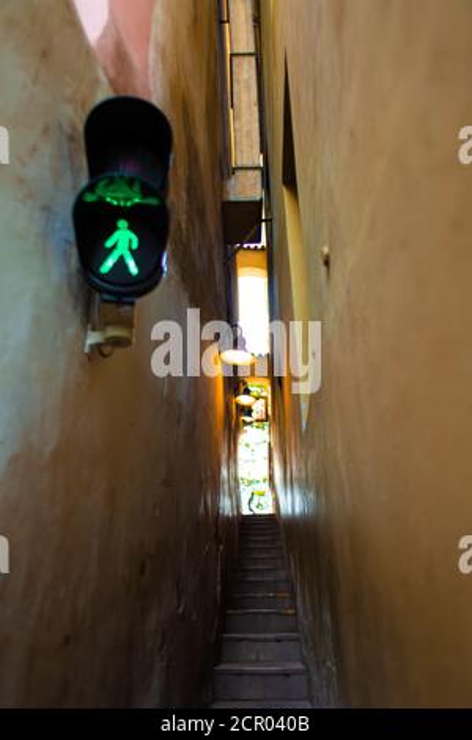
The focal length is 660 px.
Say the depth of the stair step at <261, 704>. Answer in a sentence.
Answer:
The depth is 4.16 m.
Say the depth of the spot at pixel <32, 276>. Answer in a sentence.
Answer:
The depth is 1.97 m.
Say the depth of the spot at pixel <11, 427>. Answer in a sentence.
Answer:
The depth is 1.84 m.
Say the depth of the spot at pixel <18, 185>. Answer in a sentence.
Answer:
The depth is 1.96 m.
Say the depth of the spot at pixel <96, 216>. Answer in a sentence.
Answer:
The depth is 2.08 m.
